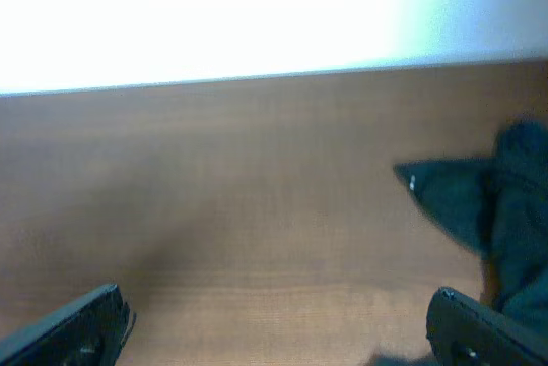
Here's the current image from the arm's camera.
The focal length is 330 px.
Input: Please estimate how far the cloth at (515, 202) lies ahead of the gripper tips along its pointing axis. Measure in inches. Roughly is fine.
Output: 11 inches.
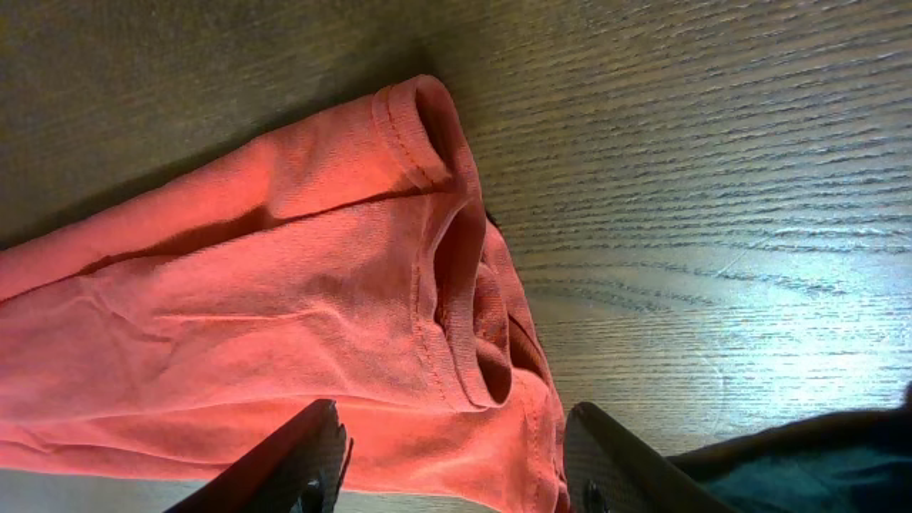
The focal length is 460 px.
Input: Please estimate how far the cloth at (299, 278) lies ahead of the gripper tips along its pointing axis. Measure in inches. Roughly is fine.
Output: 3 inches.
